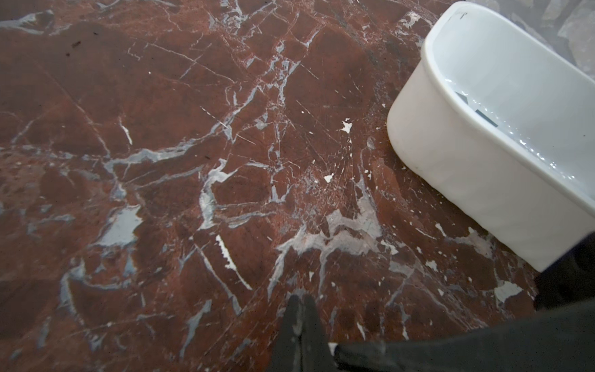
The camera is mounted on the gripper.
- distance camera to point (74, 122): 13.0 cm
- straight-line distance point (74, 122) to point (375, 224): 18.7 cm
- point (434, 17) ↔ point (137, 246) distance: 42.6 cm
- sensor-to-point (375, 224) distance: 15.2 cm
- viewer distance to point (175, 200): 12.7 cm
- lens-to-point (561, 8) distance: 35.7 cm
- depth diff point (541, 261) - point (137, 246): 4.1 cm
